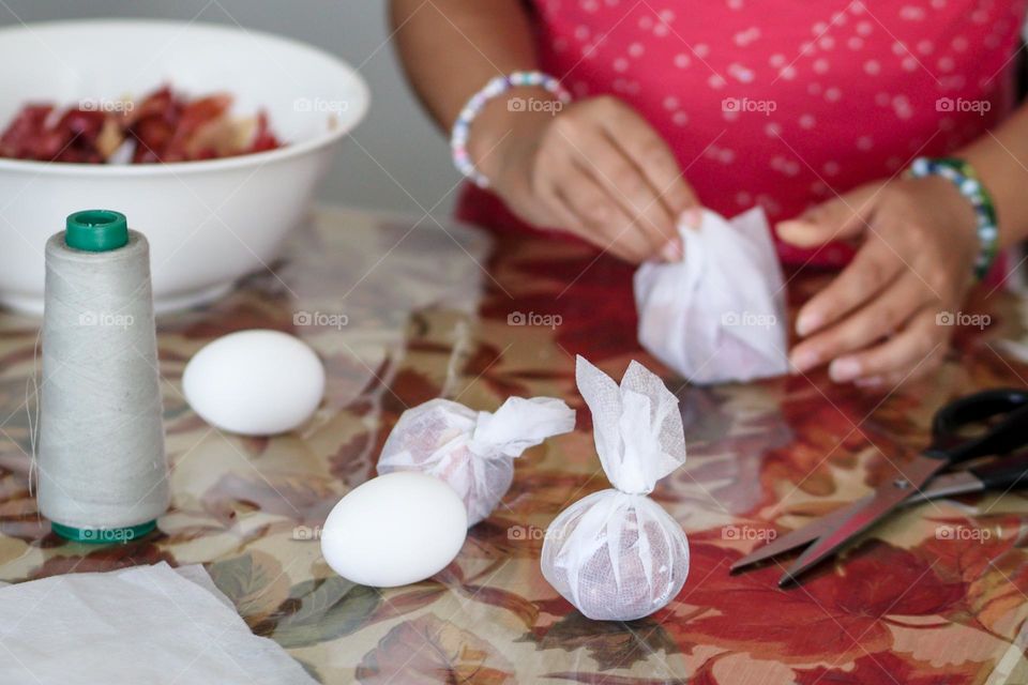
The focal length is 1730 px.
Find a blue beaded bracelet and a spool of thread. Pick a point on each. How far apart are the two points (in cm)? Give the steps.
Blue beaded bracelet: pixel (481, 102), depth ≈ 93.4 cm
Spool of thread: pixel (99, 383), depth ≈ 66.2 cm
Gap across the image ≈ 20.3 cm
Depth gap = 93.4 - 66.2 = 27.2 cm
Distance = √(gap across the image² + depth gap²) = √(20.3² + 27.2²) = 33.9 cm
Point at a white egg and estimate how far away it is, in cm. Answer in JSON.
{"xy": [394, 530], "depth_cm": 65.0}
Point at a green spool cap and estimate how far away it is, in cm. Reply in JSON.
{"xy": [103, 533], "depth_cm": 67.7}
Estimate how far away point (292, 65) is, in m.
0.928
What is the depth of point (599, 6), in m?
0.967
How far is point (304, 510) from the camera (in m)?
0.708
